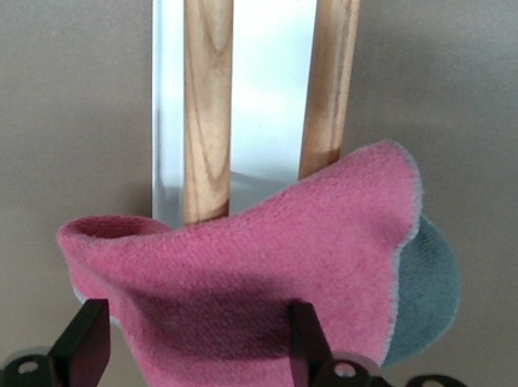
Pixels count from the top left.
**Based on the image, should the gripper go right or left to line up with the cloth near (x=249, y=291)?**
Right

**In the frame, which way do you look from the white tray near (x=254, y=24) to find the cloth near (x=249, y=291): down or up?**
Down

**does moving the white tray near (x=254, y=24) to the cloth near (x=249, y=291) mean bringing it closer to the camera or farther from the camera?**
Closer

**In the camera image, which side of the hand is the white tray near (x=254, y=24) on: right or left?**
Right

